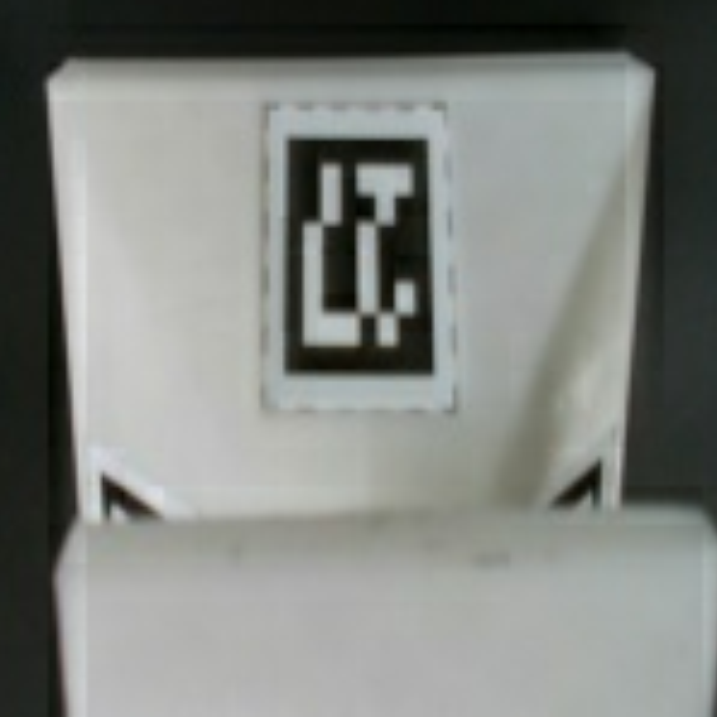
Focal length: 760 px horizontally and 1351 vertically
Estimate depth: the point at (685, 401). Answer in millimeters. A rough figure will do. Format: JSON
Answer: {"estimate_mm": 133}
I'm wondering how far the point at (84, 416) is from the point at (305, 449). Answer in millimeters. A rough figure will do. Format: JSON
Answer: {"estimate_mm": 31}
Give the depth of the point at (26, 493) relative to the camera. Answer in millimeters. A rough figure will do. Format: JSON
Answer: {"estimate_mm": 126}
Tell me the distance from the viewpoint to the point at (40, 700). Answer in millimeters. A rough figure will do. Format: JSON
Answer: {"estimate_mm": 134}
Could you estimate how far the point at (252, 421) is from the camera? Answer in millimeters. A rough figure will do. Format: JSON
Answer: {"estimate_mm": 105}
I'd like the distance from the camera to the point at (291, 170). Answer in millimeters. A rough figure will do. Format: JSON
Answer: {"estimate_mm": 105}
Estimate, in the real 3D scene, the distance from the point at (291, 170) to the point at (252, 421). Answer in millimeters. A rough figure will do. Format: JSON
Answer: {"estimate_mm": 20}
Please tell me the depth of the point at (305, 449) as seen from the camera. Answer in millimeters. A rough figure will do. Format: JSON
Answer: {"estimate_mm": 105}
